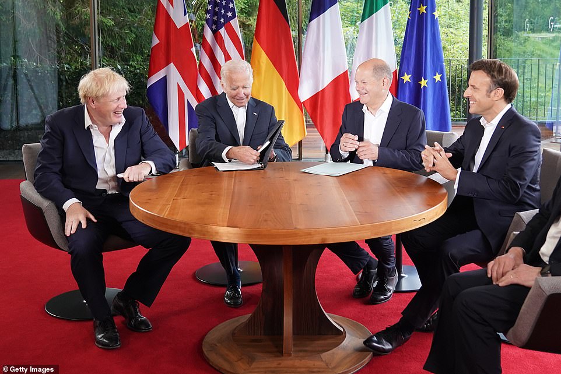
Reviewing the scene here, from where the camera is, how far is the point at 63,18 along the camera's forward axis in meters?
7.00

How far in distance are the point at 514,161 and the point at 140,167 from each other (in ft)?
5.80

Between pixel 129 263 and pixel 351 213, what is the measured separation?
234cm

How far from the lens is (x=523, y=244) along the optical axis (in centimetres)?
209

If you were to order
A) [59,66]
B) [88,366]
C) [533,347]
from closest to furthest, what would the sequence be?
1. [533,347]
2. [88,366]
3. [59,66]

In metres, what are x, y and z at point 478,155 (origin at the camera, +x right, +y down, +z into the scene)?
(0.98, -0.15, 2.72)

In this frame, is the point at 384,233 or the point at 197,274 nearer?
the point at 384,233

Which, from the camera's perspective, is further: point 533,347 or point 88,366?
point 88,366

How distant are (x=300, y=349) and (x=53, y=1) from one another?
625 centimetres

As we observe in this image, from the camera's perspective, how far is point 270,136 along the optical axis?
2885 mm

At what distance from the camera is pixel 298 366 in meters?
2.35

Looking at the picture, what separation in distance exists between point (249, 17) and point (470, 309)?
5.57m

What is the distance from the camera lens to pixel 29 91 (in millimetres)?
7227

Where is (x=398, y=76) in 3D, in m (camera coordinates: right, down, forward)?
(1.15, -1.08, 5.36)

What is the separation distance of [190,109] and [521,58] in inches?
134

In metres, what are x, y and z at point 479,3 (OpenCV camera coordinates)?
(2.15, -1.98, 5.94)

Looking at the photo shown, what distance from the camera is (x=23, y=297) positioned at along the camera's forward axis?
10.4 feet

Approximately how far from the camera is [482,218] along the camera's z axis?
2.49 meters

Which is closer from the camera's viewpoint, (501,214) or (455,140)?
(501,214)

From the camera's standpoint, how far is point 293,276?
2.46m

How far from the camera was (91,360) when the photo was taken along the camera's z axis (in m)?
2.44

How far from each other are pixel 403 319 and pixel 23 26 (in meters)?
6.53

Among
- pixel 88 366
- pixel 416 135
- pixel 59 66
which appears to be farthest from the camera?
pixel 59 66
